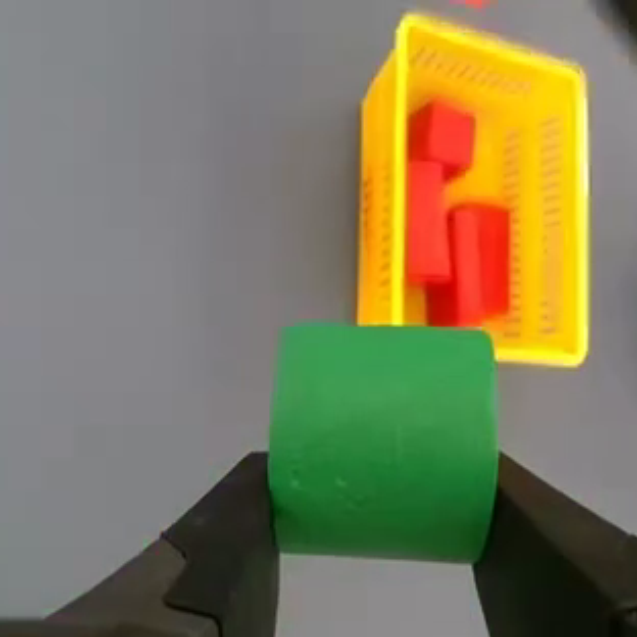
### Does the matte green block at pixel <386, 388> have a width larger than 50 mm? Yes or no?
no

### Please state how far the matte green block at pixel <386, 388> has to travel left/right, up/down and forward/back, in directions relative to the camera, to get to the yellow tray at pixel <454, 64>. [millimeters] A rough figure will do. Use signs: + is right and down and forward.
+60, -153, +225

